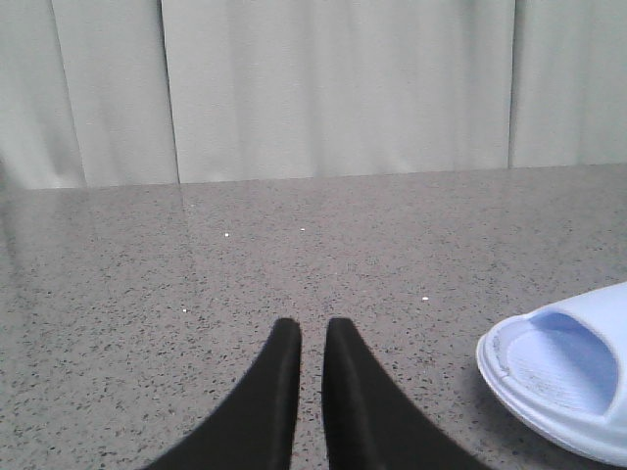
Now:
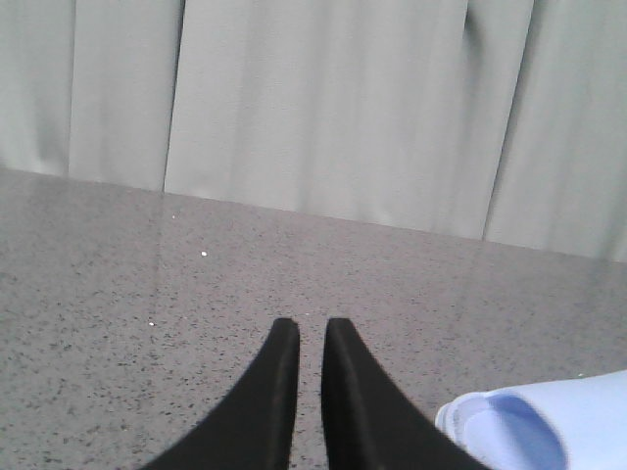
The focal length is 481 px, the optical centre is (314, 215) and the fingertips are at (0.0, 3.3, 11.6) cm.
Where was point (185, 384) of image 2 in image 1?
[225, 361]
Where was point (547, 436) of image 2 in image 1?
[598, 346]
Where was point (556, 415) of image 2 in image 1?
[603, 324]
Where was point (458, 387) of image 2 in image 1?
[500, 315]
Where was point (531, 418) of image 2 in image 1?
[579, 332]
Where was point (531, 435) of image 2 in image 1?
[581, 348]
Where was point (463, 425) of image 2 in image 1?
[506, 349]
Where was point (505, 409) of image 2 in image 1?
[549, 327]
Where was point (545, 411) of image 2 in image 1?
[591, 323]
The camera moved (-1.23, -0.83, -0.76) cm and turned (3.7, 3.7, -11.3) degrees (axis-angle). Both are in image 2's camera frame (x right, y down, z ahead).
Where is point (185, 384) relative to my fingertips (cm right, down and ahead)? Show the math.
In image 1: (225, 361)
Lens distortion: small
Without the rotation = (225, 361) rotated by (-3.7, -3.7, 11.3) degrees = (159, 374)
Disparity in x = 159 − 185 = -26 px
Pixels from centre = 159 − 314 = -155 px
Depth = (focal length × move right − pixels from centre × move ahead) / disparity = (481 × (-1.23) − (-155) × (-0.76)) / (-26) = (-591.63 − 117.8) / (-26) = -709.43 / (-26) = 27.3 cm
Right of the camera ≈ -7.2 cm
Down from the camera ≈ 9.5 cm
From the fingertips = (right, down, depth) − fingertips = (-7.2, 9.5, 27.3) − (0.0, 3.3, 11.6) = (-7.2, 6.2, 15.7) cm
Would closing now pinch that exact spot? no
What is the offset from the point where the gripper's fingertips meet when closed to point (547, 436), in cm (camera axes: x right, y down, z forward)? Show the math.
In image 1: (598, 346)
Lens distortion: small
Without the rotation = (598, 346) rotated by (-3.7, -3.7, 11.3) degrees = (530, 425)
Disparity in x = 530 − 547 = -17 px
Pixels from centre = 530 − 314 = 216 px
Depth = (focal length × move right − pixels from centre × move ahead) / disparity = (481 × (-1.23) − 216 × (-0.76)) / (-17) = (-591.63 − (-164.16)) / (-17) = -427.47 / (-17) = 25.1 cm
Right of the camera ≈ 12.0 cm
Down from the camera ≈ 11.4 cm
From the fingertips = (right, down, depth) − fingertips = (12.0, 11.4, 25.1) − (0.0, 3.3, 11.6) = (12.0, 8.1, 13.5) cm
Would closing now pinch that exact spot? no
